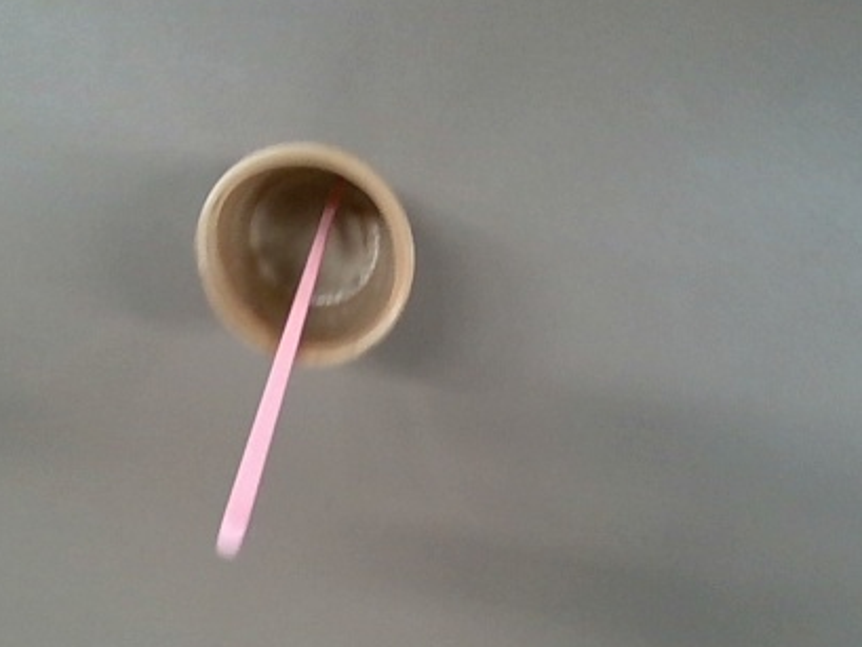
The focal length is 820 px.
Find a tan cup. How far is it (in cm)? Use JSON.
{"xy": [355, 272], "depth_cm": 42.1}
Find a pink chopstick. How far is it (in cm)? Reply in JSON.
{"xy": [237, 525], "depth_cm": 25.6}
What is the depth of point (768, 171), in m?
0.408
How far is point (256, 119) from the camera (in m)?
0.411
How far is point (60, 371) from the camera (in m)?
0.448
